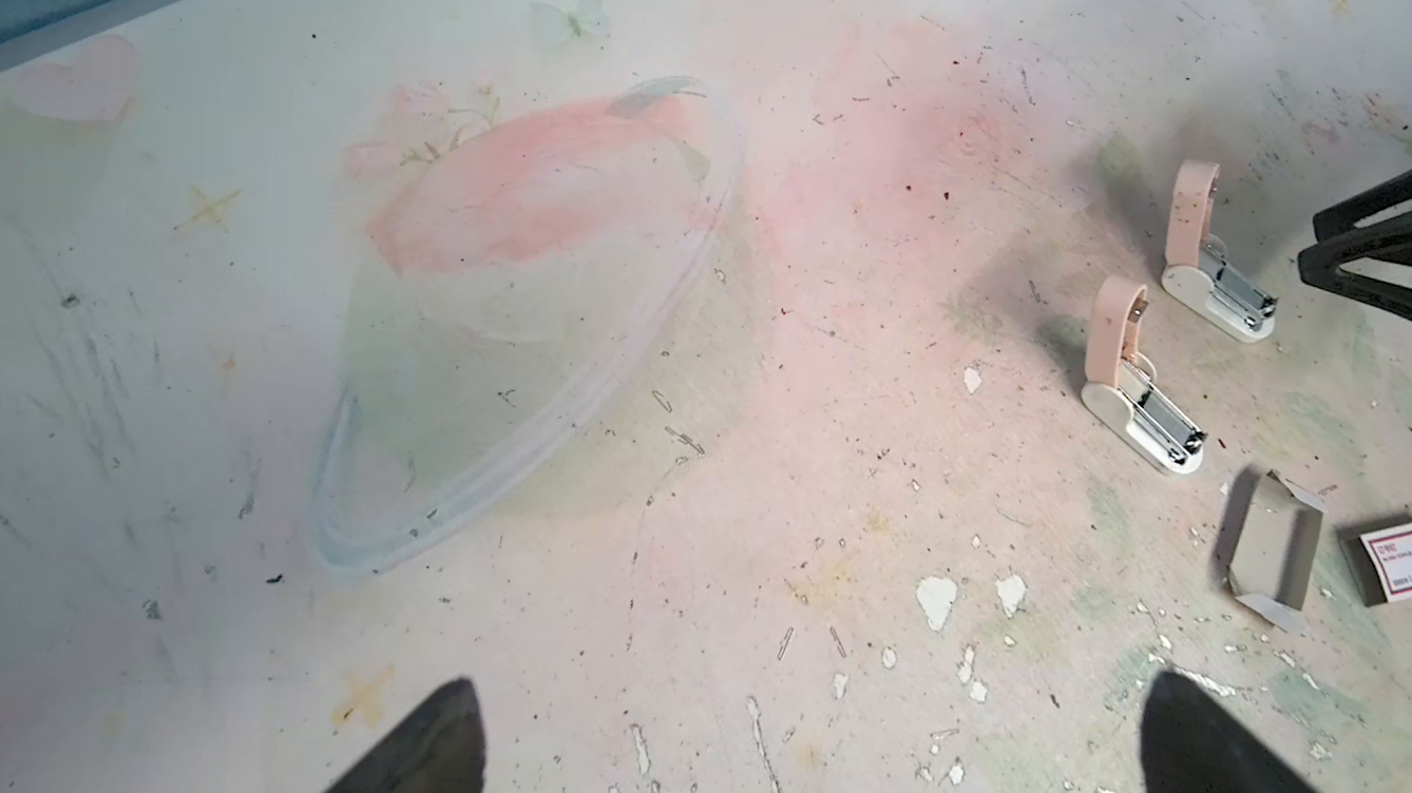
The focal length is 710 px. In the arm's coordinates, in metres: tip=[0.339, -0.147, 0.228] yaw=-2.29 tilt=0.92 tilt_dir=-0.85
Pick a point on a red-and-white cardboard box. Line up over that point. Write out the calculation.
Red-and-white cardboard box: pixel (1410, 559)
Where the gripper would land: (713, 677)
Offset right in the picture ≈ 0.338 m
Offset up in the picture ≈ 0.043 m
Picture right, in the arm's axes = (cos(yaw), sin(yaw)) = (cos(-2.29), sin(-2.29)) = (-0.659, -0.752)
Picture up, in the arm's axes = (-sin(yaw), cos(yaw)) = (0.752, -0.659)
Move = offset right * picture right + offset up * picture up = 0.338 * (-0.659, -0.752) + 0.043 * (0.752, -0.659) = (-0.190, -0.283) m
Goal = tip + move = (0.339, -0.147) + (-0.190, -0.283) = (0.149, -0.430) m
Distance to move = sqrt((-0.190)^2 + (-0.283)^2) = 0.341 m
Already lined up (within 0.02 m)? 0.341 >= 0.02, so no
